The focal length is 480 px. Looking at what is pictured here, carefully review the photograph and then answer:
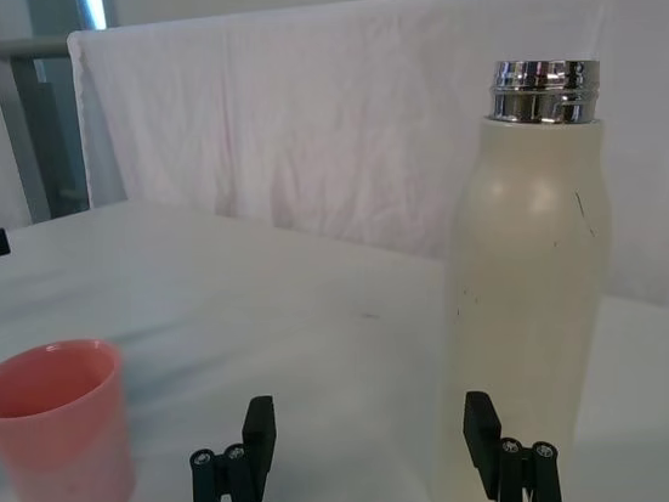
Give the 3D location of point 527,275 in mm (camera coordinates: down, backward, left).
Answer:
(9, -180, -74)

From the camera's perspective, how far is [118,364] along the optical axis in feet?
0.78

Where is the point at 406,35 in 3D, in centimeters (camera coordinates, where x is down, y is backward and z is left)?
(-25.4, -56.2, -8.5)

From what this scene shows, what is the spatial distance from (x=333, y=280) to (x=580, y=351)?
0.36 metres

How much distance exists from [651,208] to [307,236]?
42.2 centimetres

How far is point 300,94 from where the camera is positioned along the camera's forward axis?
2.199 feet

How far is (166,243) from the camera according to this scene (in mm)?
675

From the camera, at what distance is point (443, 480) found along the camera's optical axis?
0.24m

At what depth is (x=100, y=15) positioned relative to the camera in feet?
4.12

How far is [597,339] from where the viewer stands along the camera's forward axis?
404 millimetres

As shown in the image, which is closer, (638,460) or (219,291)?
(638,460)

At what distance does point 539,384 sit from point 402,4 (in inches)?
19.63

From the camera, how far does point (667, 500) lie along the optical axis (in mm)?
248

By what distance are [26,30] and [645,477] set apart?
1470 millimetres

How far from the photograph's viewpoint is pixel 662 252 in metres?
0.47

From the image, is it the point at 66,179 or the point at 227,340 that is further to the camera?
the point at 66,179

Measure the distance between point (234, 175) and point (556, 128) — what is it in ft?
2.19

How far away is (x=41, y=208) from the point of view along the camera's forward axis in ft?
4.16

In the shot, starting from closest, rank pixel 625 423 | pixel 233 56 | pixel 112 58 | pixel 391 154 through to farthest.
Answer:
pixel 625 423 → pixel 391 154 → pixel 233 56 → pixel 112 58

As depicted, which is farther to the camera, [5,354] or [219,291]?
[219,291]

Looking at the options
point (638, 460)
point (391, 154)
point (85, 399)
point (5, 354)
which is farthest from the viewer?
point (391, 154)

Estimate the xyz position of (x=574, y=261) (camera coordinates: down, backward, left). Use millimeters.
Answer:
(4, -177, -91)

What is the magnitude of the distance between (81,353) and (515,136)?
0.24 meters
